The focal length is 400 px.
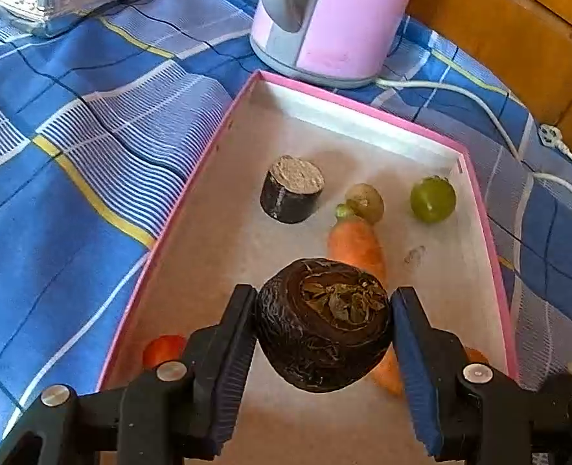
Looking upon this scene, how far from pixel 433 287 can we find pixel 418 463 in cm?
11.2

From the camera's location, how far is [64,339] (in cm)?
15.8

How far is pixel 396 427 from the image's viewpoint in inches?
6.84

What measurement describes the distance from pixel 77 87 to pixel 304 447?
0.278 m

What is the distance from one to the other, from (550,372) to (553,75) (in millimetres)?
409

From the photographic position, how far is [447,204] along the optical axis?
0.257 m

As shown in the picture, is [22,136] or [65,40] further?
[65,40]

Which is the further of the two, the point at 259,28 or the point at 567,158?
the point at 567,158

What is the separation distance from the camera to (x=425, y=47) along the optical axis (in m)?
0.459

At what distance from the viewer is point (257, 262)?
214mm

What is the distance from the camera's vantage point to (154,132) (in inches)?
10.22

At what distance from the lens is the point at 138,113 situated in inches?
10.61

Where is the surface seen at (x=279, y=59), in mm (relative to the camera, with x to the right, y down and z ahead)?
(-8, -156, 339)

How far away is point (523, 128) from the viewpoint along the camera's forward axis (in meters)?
0.425

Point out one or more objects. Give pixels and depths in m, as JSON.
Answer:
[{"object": "dark brown wrinkled round fruit", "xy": [324, 323], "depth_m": 0.104}, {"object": "pink-rimmed tray", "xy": [460, 260], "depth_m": 0.257}, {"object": "red tomato", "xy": [162, 349], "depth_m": 0.148}, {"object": "carrot", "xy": [359, 249], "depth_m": 0.201}, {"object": "green fruit", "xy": [433, 198], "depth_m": 0.254}, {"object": "dark cut stub", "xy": [292, 188], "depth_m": 0.220}]

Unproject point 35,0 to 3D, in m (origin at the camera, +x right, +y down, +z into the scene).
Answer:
(-0.246, -0.209, 0.274)

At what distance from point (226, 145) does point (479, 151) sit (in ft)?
0.820
